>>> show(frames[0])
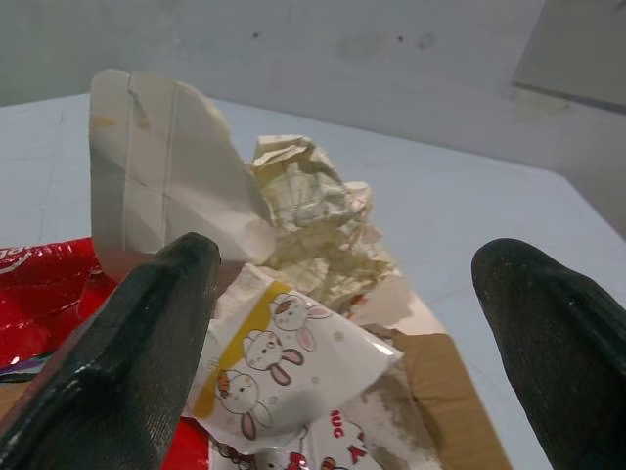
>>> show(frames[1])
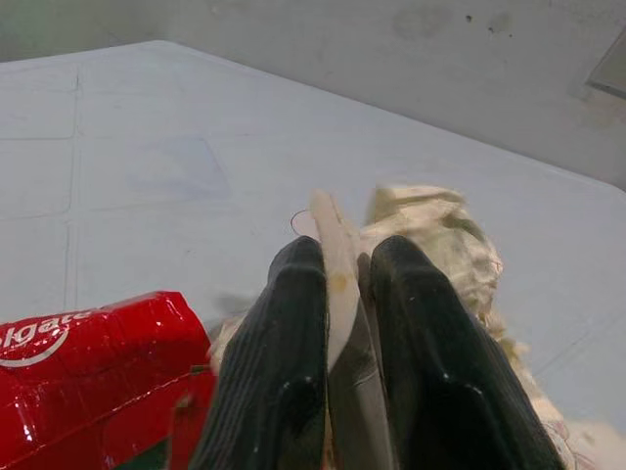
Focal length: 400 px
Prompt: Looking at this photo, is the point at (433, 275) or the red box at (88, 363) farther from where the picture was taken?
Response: the red box at (88, 363)

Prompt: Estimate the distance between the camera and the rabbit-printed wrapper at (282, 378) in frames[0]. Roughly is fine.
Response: around 14 cm

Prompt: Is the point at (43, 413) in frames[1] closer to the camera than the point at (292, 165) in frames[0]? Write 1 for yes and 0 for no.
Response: 1

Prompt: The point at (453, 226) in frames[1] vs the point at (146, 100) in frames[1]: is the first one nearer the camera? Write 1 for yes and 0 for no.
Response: 1

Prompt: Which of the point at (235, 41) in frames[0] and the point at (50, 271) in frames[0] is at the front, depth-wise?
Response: the point at (50, 271) in frames[0]

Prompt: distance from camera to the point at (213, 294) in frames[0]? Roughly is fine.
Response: around 10 cm

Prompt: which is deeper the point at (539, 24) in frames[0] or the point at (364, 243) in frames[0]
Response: the point at (539, 24) in frames[0]

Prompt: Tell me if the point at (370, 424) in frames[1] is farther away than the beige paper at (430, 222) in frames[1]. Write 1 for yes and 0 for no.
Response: 0

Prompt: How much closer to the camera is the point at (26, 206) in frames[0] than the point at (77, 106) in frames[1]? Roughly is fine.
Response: 7 cm

